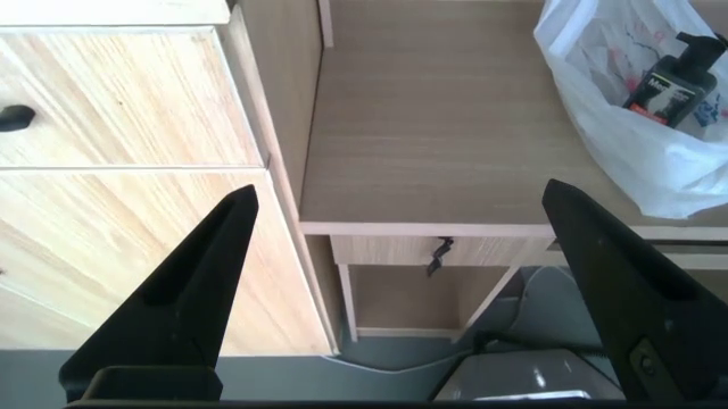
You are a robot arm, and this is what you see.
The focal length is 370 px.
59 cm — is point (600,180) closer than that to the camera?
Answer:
yep
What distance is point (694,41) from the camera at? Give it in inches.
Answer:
Roughly 15.5 in from the viewpoint.
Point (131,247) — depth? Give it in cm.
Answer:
The camera is 45.2 cm from point (131,247).
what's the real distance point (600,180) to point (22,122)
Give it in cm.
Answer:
Around 56.9 cm.
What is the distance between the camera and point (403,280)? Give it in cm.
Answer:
Somewhere near 102.8 cm.
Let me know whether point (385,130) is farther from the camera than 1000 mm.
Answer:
nope
